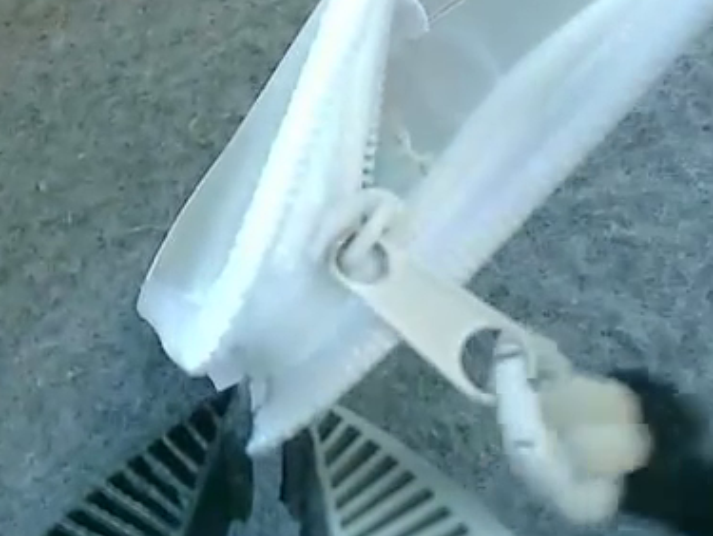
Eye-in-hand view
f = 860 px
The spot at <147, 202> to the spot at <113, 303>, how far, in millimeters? 40 millimeters.
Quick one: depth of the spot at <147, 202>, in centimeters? 30.3 centimeters.
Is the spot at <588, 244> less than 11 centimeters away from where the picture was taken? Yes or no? No.
